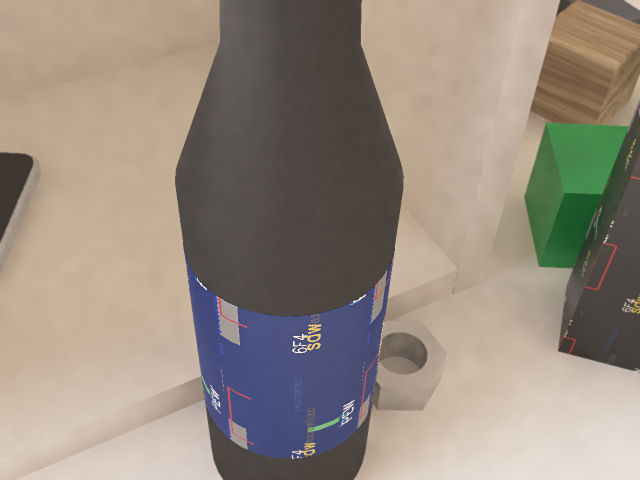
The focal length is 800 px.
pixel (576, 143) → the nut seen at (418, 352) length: 12.3 centimeters
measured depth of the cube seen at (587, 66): 41.7 centimeters
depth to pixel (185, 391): 31.2 centimeters
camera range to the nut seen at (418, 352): 33.0 centimeters
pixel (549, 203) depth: 36.3 centimeters
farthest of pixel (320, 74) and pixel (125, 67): pixel (125, 67)
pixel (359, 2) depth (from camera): 17.0 centimeters
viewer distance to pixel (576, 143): 36.5 centimeters
